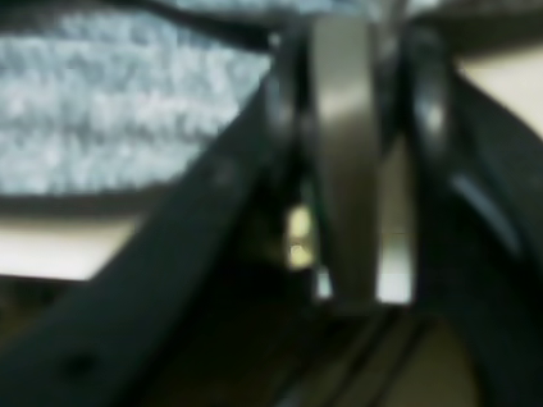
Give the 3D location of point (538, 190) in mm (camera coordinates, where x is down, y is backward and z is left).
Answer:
(-1, -76, -30)

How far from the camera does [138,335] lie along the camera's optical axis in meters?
0.07

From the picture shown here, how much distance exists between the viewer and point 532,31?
0.359ft

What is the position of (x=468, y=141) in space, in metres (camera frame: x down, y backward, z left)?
(-0.008, -0.086, -0.025)

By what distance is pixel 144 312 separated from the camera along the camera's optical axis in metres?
0.07

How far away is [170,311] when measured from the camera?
0.07m

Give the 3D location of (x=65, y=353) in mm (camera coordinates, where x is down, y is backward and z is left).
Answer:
(12, -64, 17)

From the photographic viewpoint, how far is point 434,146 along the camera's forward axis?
0.09 metres

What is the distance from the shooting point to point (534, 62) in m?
0.11

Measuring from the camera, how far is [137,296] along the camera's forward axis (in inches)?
2.74

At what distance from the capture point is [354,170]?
96 mm

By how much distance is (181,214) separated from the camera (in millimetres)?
80
